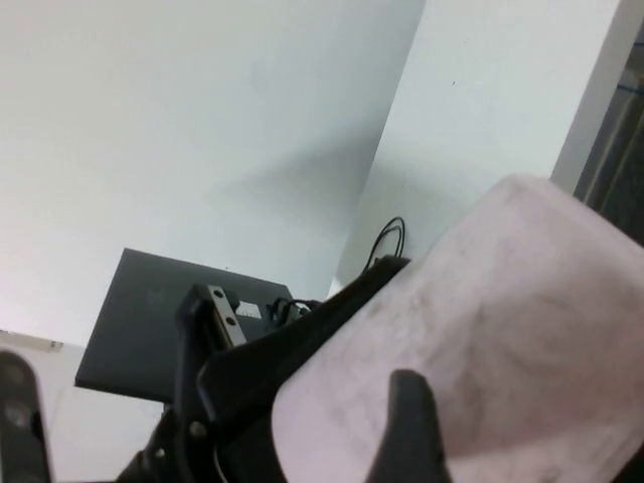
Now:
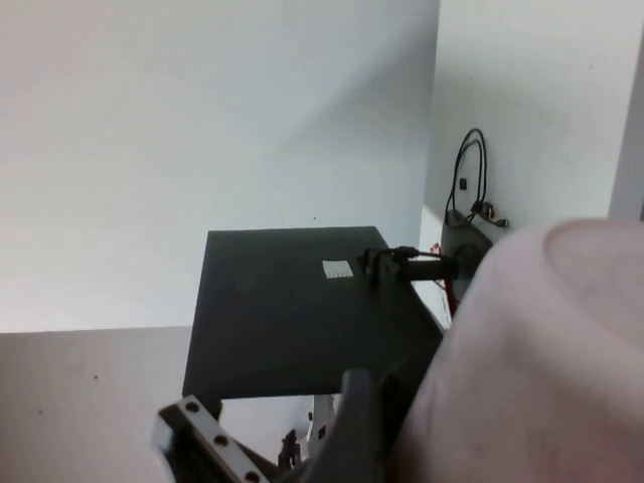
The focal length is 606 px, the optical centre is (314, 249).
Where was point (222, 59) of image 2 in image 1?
[188, 94]
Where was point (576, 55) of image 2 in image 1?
[499, 171]
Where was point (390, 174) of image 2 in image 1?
[311, 243]
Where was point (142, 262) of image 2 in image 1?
[45, 262]
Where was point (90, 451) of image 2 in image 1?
out of view
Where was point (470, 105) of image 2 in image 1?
[399, 196]
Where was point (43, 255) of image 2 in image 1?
out of view
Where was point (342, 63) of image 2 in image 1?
[295, 131]
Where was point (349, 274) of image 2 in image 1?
[258, 316]
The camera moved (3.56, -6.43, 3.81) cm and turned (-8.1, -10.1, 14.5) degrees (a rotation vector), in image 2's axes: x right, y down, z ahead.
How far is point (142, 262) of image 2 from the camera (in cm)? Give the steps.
Match in image 1: (45, 262)
Lens distortion: small
Without the rotation = (45, 262) rotated by (8.1, 10.1, -14.5) degrees = (164, 229)
Shift in y = 229 - 262 = -33 px
Pixels from centre = 229 - 249 = -20 px
Depth = (focal length * move down - pixels from centre * move ahead) / shift = (606 * (-6.43) - (-20) * 3.81) / (-33) = (-3896.58 - (-76.2)) / (-33) = -3820.38 / (-33) = 115.8 cm
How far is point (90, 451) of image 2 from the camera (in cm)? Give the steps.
Match in image 1: out of view, so can't triangulate
Depth by eye ≈ 234.9 cm
